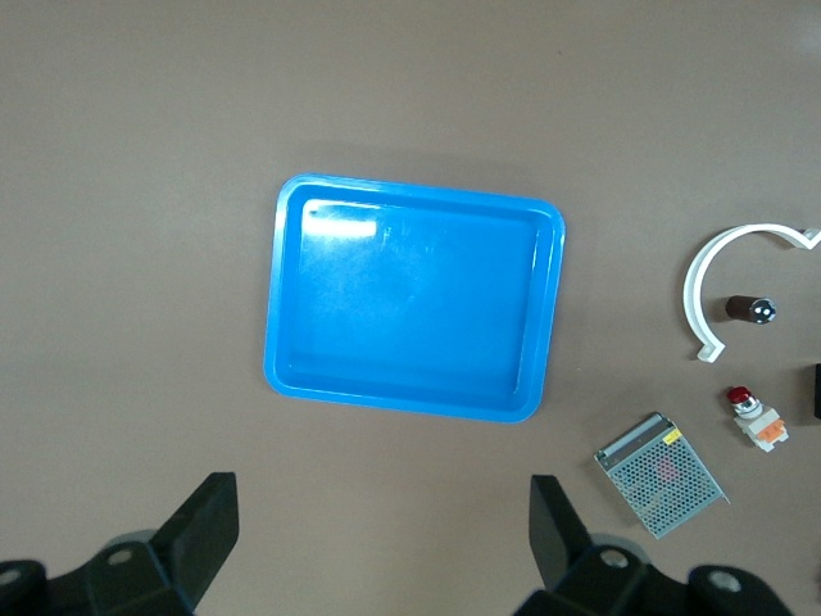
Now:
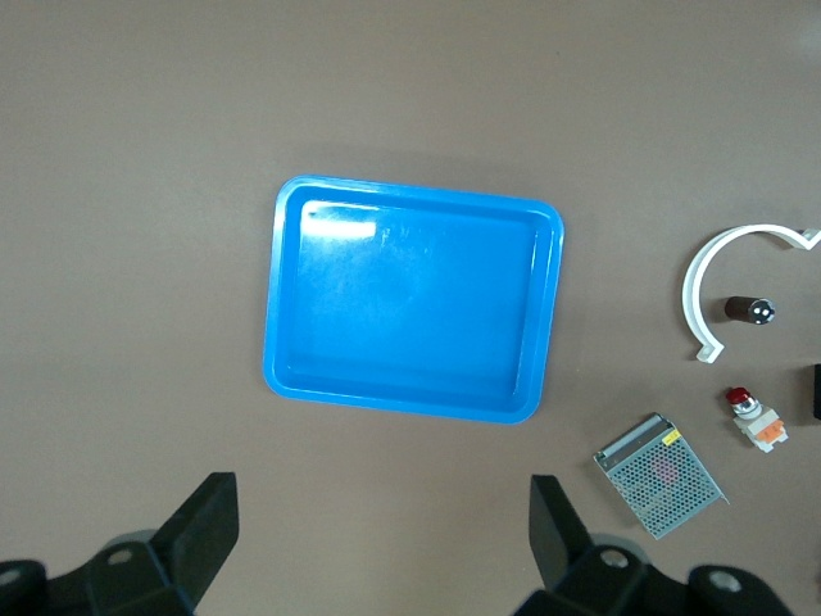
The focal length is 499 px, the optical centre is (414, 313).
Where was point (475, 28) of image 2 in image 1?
[476, 27]
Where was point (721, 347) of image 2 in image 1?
[722, 346]
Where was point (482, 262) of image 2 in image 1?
[484, 261]
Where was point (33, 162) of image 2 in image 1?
[35, 160]
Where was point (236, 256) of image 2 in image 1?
[237, 254]
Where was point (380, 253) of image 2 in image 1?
[381, 252]
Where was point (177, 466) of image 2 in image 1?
[178, 464]
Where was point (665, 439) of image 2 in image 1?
[665, 438]
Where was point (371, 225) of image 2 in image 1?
[372, 224]
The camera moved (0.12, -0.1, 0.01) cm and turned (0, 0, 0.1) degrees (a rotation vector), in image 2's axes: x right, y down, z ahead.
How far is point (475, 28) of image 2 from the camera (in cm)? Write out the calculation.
Match in image 1: (476, 27)
Lens distortion: small
Corrected for the turn = (476, 27) rotated by (0, 0, -0.1) degrees = (476, 27)
Disparity in x = 476 − 475 = 1 px, too small to triangulate
Estimated depth ≈ 57.5 cm
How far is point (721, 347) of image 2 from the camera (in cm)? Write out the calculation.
Match in image 1: (722, 346)
Lens distortion: small
Corrected for the turn = (722, 346) rotated by (0, 0, -0.1) degrees = (722, 345)
Disparity in y = 345 − 347 = -2 px, too small to triangulate
Estimated depth ≈ 58.7 cm
